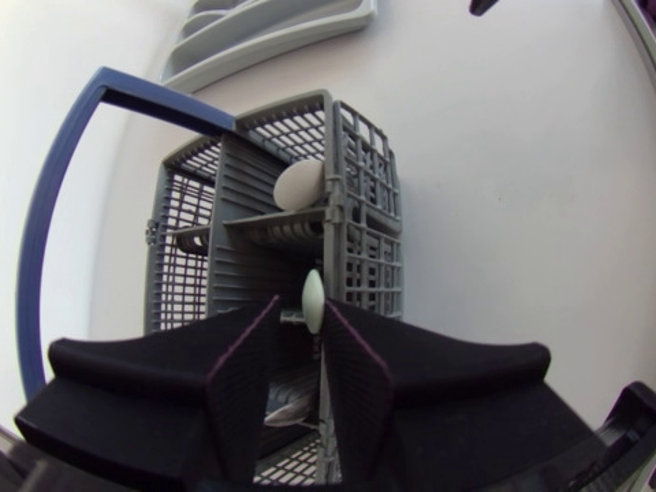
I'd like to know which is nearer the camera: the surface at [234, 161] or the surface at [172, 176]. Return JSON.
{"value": "surface at [234, 161]"}

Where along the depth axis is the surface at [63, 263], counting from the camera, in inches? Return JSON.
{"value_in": 19.0}

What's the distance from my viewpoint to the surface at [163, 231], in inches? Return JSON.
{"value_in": 8.0}

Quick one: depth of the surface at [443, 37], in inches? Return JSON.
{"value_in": 9.0}

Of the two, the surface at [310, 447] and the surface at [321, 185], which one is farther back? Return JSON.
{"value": "surface at [310, 447]"}

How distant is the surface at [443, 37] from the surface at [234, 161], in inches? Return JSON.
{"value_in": 8.9}

